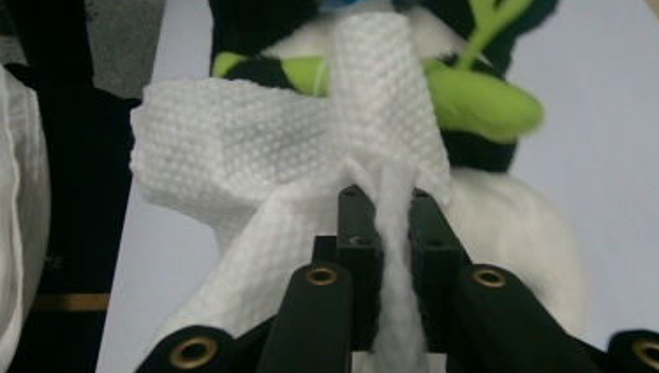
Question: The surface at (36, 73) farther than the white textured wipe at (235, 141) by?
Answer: 22.3 cm.

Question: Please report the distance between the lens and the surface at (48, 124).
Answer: 30.5 cm.

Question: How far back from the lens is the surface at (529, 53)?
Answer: 34.7 cm.

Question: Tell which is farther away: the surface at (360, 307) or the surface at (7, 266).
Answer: The surface at (7, 266).

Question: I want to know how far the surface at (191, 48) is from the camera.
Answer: 28.3 cm.

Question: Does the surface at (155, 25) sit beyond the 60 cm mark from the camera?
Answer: Yes.

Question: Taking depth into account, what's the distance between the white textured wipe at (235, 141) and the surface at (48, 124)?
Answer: 28.4 cm.

